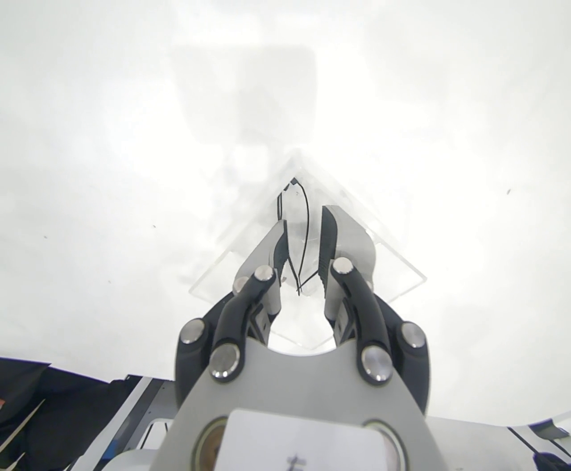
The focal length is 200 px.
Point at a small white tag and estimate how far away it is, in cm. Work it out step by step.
Pixel: (258, 440)
Endpoints: (222, 440), (383, 440)
Span in pixels = 383 - 222 = 161 px
True span ≈ 3.5 cm
Distance = focal length × true span / span in pixels = 200 × 3.5 / 161 = 4.3 cm
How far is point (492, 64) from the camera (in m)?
0.09
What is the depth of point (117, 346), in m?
0.21
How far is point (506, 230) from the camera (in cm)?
14.0
